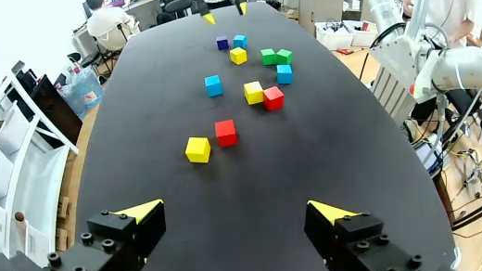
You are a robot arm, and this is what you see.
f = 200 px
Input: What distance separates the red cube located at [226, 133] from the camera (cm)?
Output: 31.2 cm.
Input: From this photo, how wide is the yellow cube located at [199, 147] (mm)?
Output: 38 mm.
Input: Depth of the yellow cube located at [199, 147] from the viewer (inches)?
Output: 11.9 in.
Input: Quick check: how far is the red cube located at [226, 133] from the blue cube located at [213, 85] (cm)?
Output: 13.0 cm.
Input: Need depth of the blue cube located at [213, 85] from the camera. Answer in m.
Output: 0.393 m.
